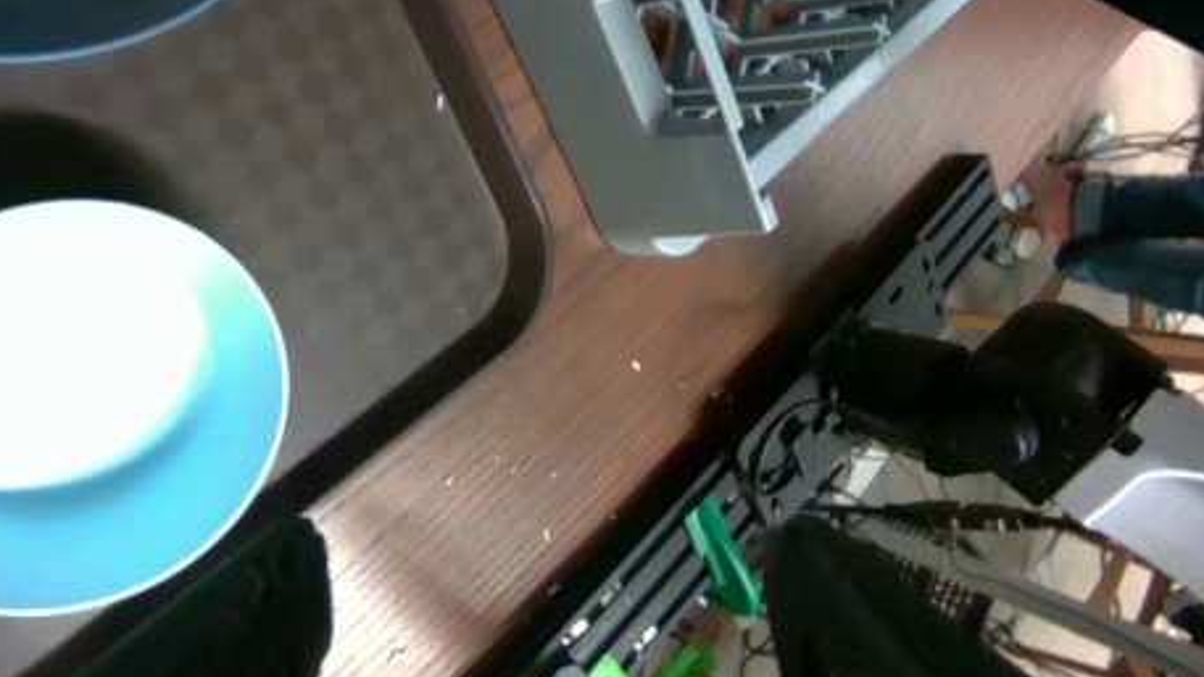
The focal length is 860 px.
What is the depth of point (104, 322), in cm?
28.3
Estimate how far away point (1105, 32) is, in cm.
71.0
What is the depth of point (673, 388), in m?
0.454
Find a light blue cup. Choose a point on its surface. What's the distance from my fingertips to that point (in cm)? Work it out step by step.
Where the fingertips would meet: at (532, 560), depth ≈ 9.5 cm
Light blue cup: at (51, 391), depth ≈ 27.7 cm
Forward = object depth − fingertip depth = 27.7 − 9.5 = 18.2 cm
Right of the fingertips ≈ -15.9 cm
Down from the fingertips ≈ 1.0 cm
Distance = √(forward² + right² + down²) = √(18.2² + (-15.9)² + 1.0²) = 24.2 cm
